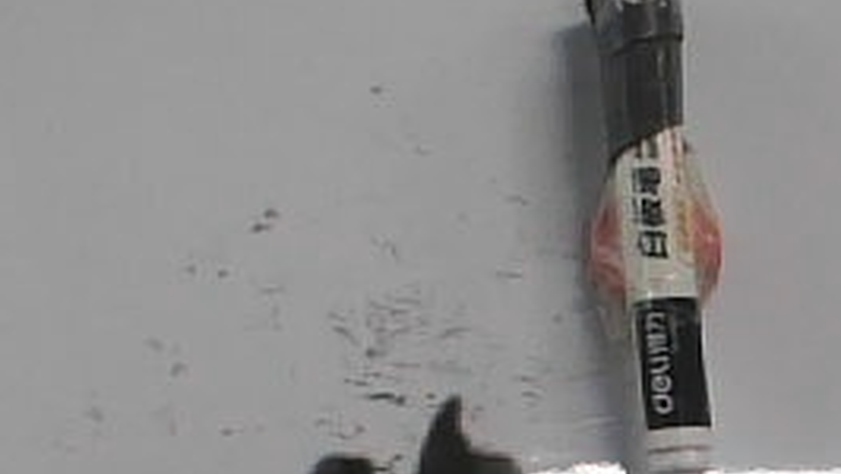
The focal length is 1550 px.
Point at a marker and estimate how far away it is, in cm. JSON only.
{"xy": [656, 238], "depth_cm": 33.8}
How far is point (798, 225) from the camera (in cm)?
36.4
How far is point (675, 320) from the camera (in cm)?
33.3
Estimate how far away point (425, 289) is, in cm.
36.1
